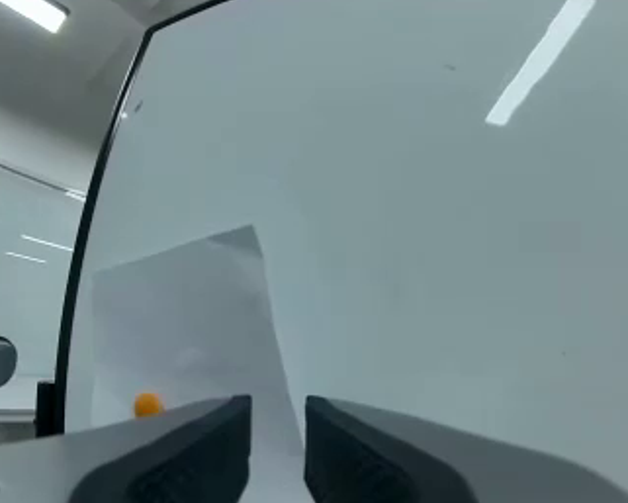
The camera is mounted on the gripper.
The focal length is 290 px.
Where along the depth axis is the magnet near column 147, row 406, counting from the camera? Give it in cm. 20.7
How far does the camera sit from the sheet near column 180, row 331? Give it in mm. 225
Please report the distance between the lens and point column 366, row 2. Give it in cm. 29.7
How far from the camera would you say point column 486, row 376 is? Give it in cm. 17.2
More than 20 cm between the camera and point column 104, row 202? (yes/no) yes
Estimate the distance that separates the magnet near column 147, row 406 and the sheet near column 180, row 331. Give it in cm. 7.2
